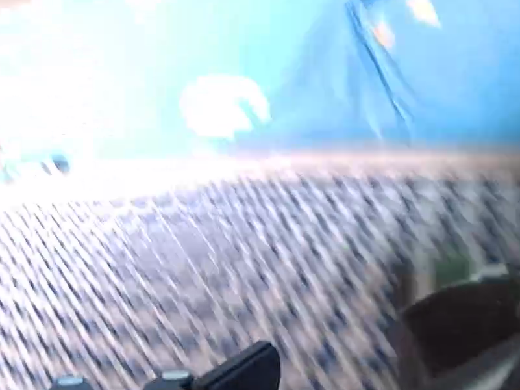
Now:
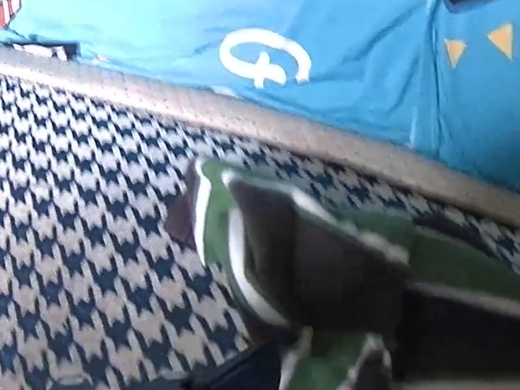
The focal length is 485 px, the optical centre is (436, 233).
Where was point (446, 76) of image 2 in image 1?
[384, 61]
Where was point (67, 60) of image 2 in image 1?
[61, 174]
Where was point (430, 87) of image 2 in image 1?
[373, 76]
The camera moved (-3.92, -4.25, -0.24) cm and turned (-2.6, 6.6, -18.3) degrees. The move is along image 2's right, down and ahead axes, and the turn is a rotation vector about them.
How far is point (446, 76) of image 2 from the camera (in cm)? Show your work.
Same point in image 1: (384, 61)
Lens distortion: too large to triangulate
Estimated depth ≈ 33.3 cm
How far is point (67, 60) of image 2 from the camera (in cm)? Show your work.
Same point in image 1: (61, 174)
Lens distortion: too large to triangulate
Estimated depth ≈ 32.2 cm
